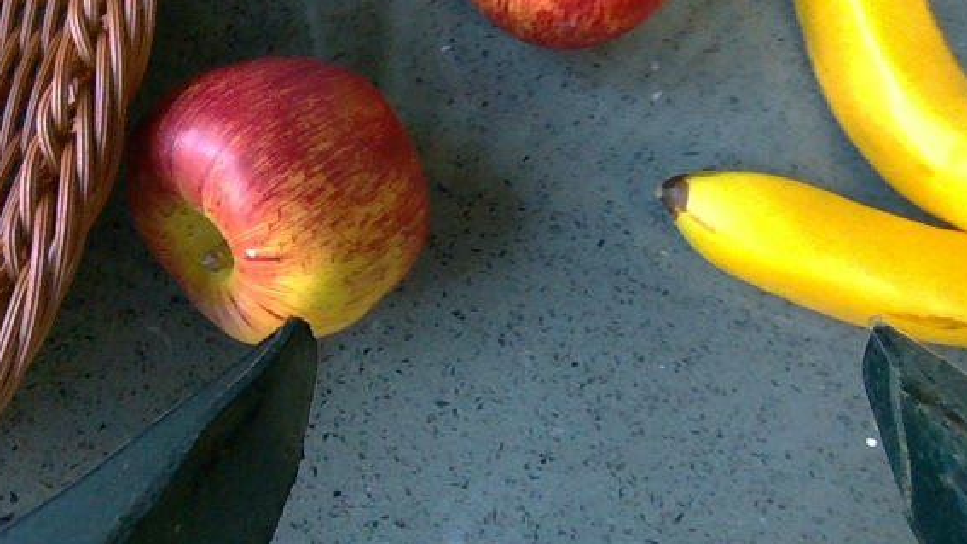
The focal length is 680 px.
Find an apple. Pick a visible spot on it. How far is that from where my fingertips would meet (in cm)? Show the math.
Where the fingertips would meet: pixel (583, 342), depth ≈ 10.2 cm
Apple: pixel (277, 186), depth ≈ 14.5 cm
Ahead = object depth − fingertip depth = 14.5 − 10.2 = 4.3 cm
Right of the fingertips ≈ -6.2 cm
Down from the fingertips ≈ -2.4 cm
Distance = √(ahead² + right² + down²) = √(4.3² + (-6.2)² + (-2.4)²) = 7.9 cm
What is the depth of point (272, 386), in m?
0.084
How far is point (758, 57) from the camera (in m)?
0.262
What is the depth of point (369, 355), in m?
0.214
